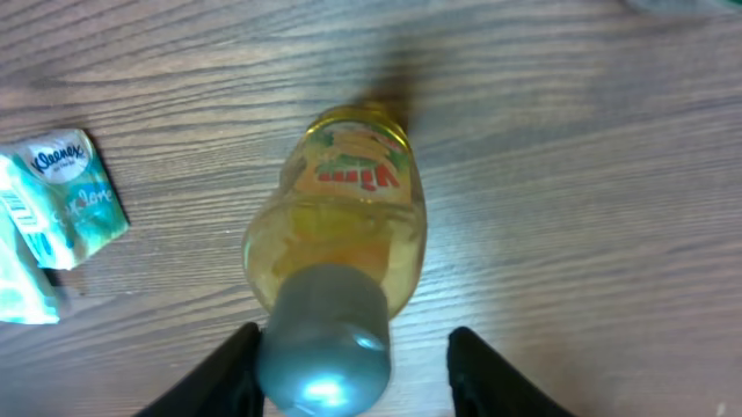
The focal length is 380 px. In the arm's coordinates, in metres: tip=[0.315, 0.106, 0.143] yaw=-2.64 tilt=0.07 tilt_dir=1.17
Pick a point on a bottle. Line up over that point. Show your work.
Bottle: pixel (339, 226)
Spot straight below the gripper: (366, 344)
Offset right in the picture ≈ -0.010 m
Offset up in the picture ≈ 0.021 m
Picture right, in the arm's axes = (cos(yaw), sin(yaw)) = (cos(-2.64), sin(-2.64)) = (-0.877, -0.481)
Picture up, in the arm's axes = (-sin(yaw), cos(yaw)) = (0.481, -0.877)
Move = offset right · picture right + offset up · picture up = -0.010 · (-0.877, -0.481) + 0.021 · (0.481, -0.877) = (0.019, -0.014) m
Goal = tip + move = (0.315, 0.106) + (0.019, -0.014) = (0.334, 0.092) m
Distance to move = √(0.019² + (-0.014)²) = 0.024 m
Lined up before moving (within 0.02 m)? 0.024 ≥ 0.02, so no
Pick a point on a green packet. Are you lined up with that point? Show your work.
Green packet: pixel (58, 196)
Spot straight below the gripper: (366, 344)
Offset right in the picture ≈ -0.186 m
Offset up in the picture ≈ -0.018 m (as if seen from straight overhead; perspective puts the point's pixel above the landing spot)
Picture right, in the arm's axes = (cos(yaw), sin(yaw)) = (cos(-2.64), sin(-2.64)) = (-0.877, -0.481)
Picture up, in the arm's axes = (-sin(yaw), cos(yaw)) = (0.481, -0.877)
Move = offset right · picture right + offset up · picture up = -0.186 · (-0.877, -0.481) + (-0.018) · (0.481, -0.877) = (0.154, 0.105) m
Goal = tip + move = (0.315, 0.106) + (0.154, 0.105) = (0.469, 0.211) m
Distance to move = √(0.154² + 0.105²) = 0.186 m
Lined up (within 0.02 m)? 0.186 ≥ 0.02, so no
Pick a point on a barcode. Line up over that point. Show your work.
Barcode: pixel (24, 218)
Spot straight below the gripper: (366, 344)
Offset right in the picture ≈ -0.201 m
Offset up in the picture ≈ -0.027 m (as if seen from straight overhead; perspective puts the point's pixel above the landing spot)
Picture right, in the arm's axes = (cos(yaw), sin(yaw)) = (cos(-2.64), sin(-2.64)) = (-0.877, -0.481)
Picture up, in the arm's axes = (-sin(yaw), cos(yaw)) = (0.481, -0.877)
Move = offset right · picture right + offset up · picture up = -0.201 · (-0.877, -0.481) + (-0.027) · (0.481, -0.877) = (0.163, 0.120) m
Goal = tip + move = (0.315, 0.106) + (0.163, 0.120) = (0.478, 0.226) m
Distance to move = √(0.163² + 0.120²) = 0.202 m
Lined up before moving (within 0.02 m)? 0.202 ≥ 0.02, so no
